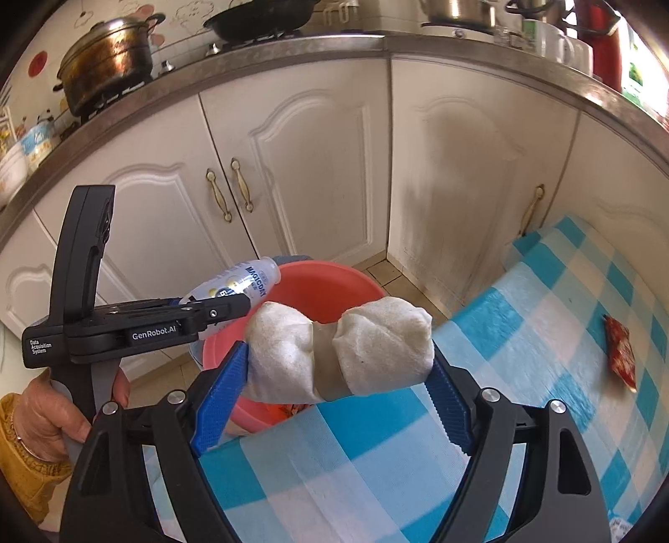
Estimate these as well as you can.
Is pixel 447,305 nearer the camera than pixel 213,265 is? Reply YES or NO.
NO.
How far is pixel 420,102 from where the picture was taken?
About 433 millimeters.
Calculate the distance from pixel 447,305 to pixel 278,178.
About 580 millimeters.
How far from pixel 519,349 is pixel 213,265?
About 606 millimeters.
Say which is nearer to the lens: pixel 278,178 or pixel 519,349.
Pixel 519,349.
Tell me which of pixel 418,285 and pixel 321,344 sits nearer to the lens.
Pixel 321,344.
